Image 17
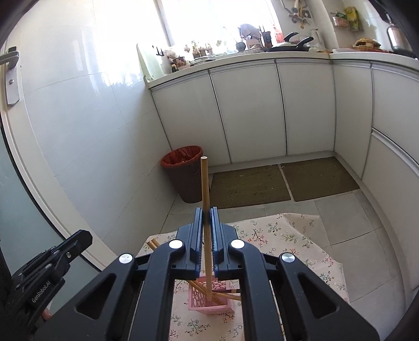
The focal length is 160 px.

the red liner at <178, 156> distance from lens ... 41.5 inches
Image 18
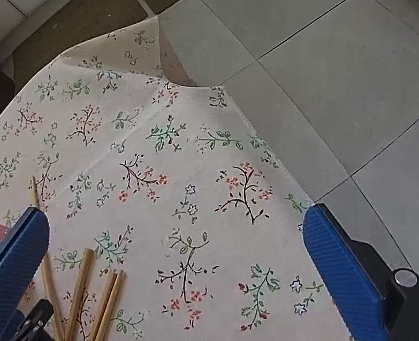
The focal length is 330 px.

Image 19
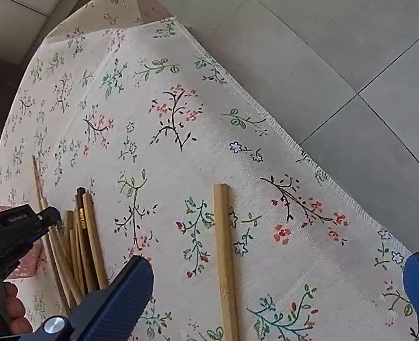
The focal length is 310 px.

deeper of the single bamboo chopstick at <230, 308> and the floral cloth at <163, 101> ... the floral cloth
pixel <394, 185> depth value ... 14.0 inches
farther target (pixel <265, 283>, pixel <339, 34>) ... pixel <339, 34>
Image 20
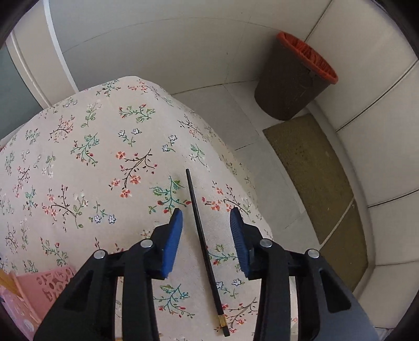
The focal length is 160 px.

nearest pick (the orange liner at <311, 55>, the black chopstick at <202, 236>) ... the black chopstick
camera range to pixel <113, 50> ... 10.2 inches
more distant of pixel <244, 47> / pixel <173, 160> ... pixel <244, 47>
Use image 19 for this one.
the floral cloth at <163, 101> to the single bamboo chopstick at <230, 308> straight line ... 6.2 inches
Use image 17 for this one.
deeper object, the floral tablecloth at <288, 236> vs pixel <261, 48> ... pixel <261, 48>
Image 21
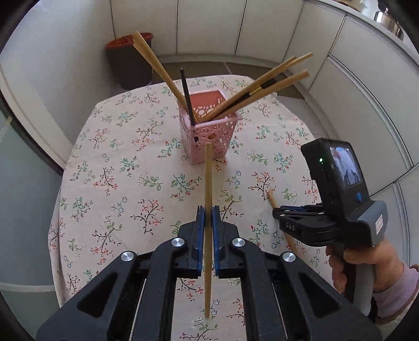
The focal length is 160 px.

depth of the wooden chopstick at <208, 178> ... 5.1 inches
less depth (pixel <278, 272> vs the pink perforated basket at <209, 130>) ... pixel <278, 272>
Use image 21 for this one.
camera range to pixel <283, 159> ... 12.1 inches
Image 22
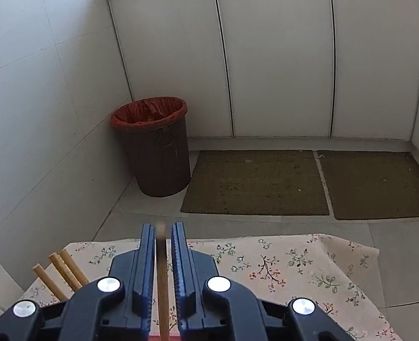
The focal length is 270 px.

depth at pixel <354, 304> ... 12.4 inches
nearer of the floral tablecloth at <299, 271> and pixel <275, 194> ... the floral tablecloth at <299, 271>
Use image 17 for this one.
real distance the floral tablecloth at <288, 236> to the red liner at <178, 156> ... 33.0 inches
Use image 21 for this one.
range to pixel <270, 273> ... 2.5 inches
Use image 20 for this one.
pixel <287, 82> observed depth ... 16.4 inches
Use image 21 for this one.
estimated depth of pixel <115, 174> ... 10.2 inches
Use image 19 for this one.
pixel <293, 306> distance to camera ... 6.3 inches
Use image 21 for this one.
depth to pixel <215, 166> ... 11.3 inches
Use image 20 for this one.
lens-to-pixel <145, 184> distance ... 6.2 inches
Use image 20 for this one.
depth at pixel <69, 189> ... 5.5 inches
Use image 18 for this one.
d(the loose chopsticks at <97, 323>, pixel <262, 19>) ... 25.3 inches
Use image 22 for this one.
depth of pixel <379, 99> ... 34.6 inches
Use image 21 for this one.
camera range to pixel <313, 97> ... 30.5 inches
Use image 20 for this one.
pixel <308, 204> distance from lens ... 19.3 inches
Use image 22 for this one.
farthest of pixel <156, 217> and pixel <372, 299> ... pixel <156, 217>
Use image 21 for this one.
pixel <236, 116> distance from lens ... 8.3 inches
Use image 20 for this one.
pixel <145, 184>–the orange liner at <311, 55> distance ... 28.4 inches
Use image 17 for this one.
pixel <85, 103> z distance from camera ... 17.8 inches
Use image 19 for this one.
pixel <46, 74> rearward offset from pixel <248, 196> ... 7.9 inches
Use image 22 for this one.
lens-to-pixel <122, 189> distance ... 39.7 inches
